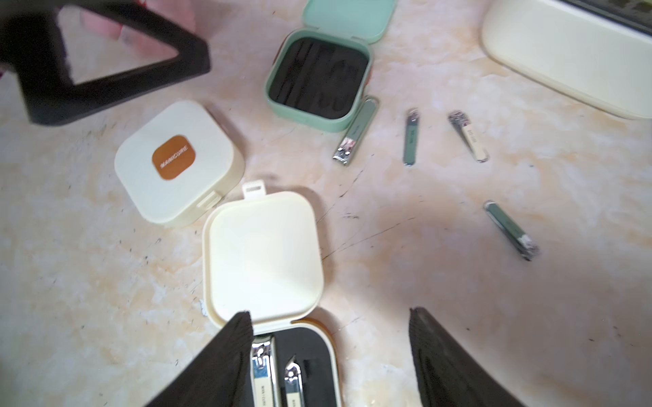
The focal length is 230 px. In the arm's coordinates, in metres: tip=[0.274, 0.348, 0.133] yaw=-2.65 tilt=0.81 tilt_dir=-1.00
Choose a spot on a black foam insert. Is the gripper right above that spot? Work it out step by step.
Black foam insert: at (318, 79)
Spot straight below the gripper: (337, 308)
Error right in the picture ≈ -0.021 m
Error up in the picture ≈ 0.234 m
Picture right, in the arm's axes = (cos(yaw), sin(yaw)) = (cos(-2.65), sin(-2.65)) = (-0.882, -0.472)
Picture up, in the arm's axes = (-sin(yaw), cos(yaw)) = (0.472, -0.882)
Move = error right × picture right + error up × picture up = -0.021 × (-0.882, -0.472) + 0.234 × (0.472, -0.882) = (0.129, -0.196) m
Goal = tip + move = (0.274, 0.348) + (0.129, -0.196) = (0.403, 0.152) m
Length of the move = √(0.129² + (-0.196)²) = 0.235 m
Lined up (within 0.02 m)? 0.235 ≥ 0.02, so no
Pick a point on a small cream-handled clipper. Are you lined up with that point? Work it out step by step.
Small cream-handled clipper: at (263, 370)
Spot straight below the gripper: (337, 308)
Error right in the picture ≈ -0.063 m
Error up in the picture ≈ -0.045 m
Picture right, in the arm's axes = (cos(yaw), sin(yaw)) = (cos(-2.65), sin(-2.65)) = (-0.882, -0.472)
Picture up, in the arm's axes = (-sin(yaw), cos(yaw)) = (0.472, -0.882)
Move = error right × picture right + error up × picture up = -0.063 × (-0.882, -0.472) + (-0.045) × (0.472, -0.882) = (0.034, 0.069) m
Goal = tip + move = (0.274, 0.348) + (0.034, 0.069) = (0.308, 0.417) m
Length of the move = √(0.034² + 0.069²) = 0.077 m
Lined up (within 0.02 m)? 0.077 ≥ 0.02, so no
